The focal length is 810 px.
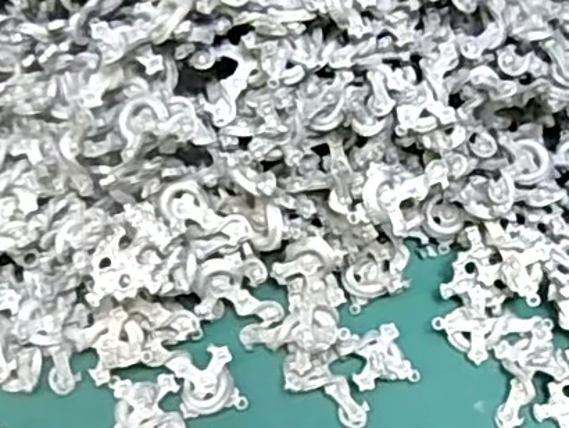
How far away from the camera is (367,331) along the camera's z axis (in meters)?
0.37

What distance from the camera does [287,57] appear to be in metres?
0.36

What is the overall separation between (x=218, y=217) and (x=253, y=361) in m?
0.07

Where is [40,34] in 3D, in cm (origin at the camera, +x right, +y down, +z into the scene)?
(-10.8, -8.0, 36.4)

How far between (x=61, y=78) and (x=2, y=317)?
0.359ft

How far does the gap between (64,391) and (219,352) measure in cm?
7.1

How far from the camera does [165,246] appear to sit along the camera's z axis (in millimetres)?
345

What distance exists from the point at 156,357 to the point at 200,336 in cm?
2.2

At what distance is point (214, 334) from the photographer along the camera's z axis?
36.9cm

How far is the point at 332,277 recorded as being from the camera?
37.4 cm

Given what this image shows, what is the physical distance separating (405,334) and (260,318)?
67 millimetres

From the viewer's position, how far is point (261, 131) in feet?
1.13

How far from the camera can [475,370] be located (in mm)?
362

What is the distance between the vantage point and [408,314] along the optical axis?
1.223 feet

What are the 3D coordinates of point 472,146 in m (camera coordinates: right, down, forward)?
(0.087, -0.031, 0.373)

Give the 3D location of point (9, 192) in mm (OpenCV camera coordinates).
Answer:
(-128, -10, 380)

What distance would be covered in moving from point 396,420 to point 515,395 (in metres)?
0.05

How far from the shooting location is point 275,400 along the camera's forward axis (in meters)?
0.36
